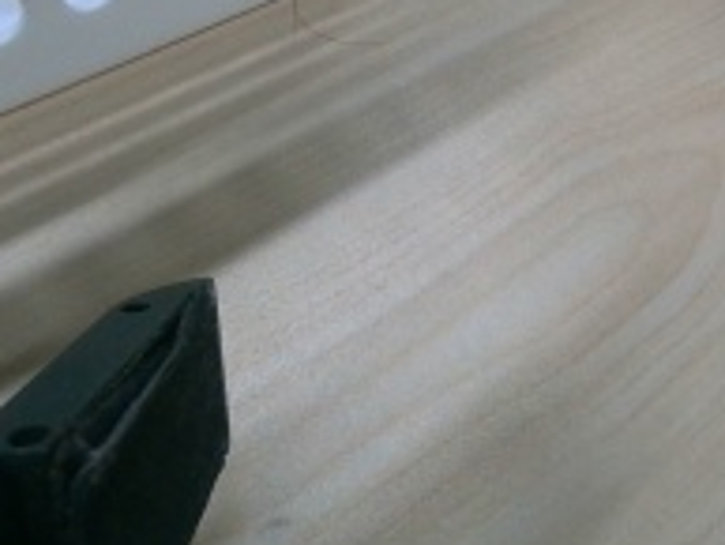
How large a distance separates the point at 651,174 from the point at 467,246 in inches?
1.68

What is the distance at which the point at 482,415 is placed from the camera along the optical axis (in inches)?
4.94

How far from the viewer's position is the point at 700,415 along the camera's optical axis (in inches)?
5.10

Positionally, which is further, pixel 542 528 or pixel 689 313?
pixel 689 313

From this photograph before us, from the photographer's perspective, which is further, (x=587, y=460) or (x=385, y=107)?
(x=385, y=107)

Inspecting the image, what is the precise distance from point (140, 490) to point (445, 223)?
80 mm

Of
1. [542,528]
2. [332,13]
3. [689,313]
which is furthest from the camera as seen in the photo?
[332,13]

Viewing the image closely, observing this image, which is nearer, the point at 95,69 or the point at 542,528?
the point at 542,528

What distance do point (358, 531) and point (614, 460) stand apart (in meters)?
0.041

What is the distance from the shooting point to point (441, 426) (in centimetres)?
12.4

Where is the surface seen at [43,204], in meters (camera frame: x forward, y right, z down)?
(0.134, -0.049, -0.011)

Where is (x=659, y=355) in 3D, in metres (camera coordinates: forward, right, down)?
(0.134, 0.051, 0.014)

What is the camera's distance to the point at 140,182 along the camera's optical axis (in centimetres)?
13.8

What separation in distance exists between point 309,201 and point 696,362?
0.072 metres

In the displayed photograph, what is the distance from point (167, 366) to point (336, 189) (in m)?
0.068

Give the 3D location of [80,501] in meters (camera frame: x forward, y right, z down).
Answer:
(0.065, -0.021, 0.017)

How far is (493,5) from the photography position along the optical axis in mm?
170

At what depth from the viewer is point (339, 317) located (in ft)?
0.429

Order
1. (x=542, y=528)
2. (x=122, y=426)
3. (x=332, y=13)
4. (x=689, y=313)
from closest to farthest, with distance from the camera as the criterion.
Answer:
(x=122, y=426)
(x=542, y=528)
(x=689, y=313)
(x=332, y=13)

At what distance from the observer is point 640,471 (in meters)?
0.124

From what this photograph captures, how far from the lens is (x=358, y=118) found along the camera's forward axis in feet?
0.494

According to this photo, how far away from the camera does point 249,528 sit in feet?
0.374

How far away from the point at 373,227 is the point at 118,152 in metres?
0.044
